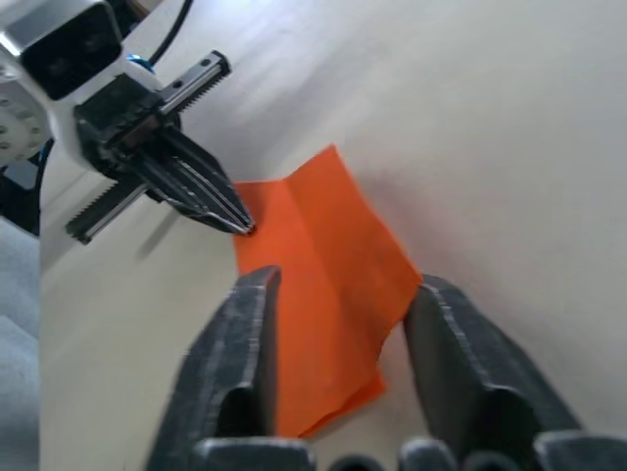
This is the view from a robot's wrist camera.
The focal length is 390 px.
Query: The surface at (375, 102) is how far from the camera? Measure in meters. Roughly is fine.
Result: 0.18 m
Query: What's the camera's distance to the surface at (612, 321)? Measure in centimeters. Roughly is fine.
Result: 9 cm
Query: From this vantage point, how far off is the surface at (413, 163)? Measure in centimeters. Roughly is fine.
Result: 15 cm
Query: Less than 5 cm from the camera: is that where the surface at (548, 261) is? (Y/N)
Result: N
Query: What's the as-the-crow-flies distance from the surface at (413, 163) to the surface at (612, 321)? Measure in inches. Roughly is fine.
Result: 3 in
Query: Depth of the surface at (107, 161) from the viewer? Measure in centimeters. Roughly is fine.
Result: 19 cm
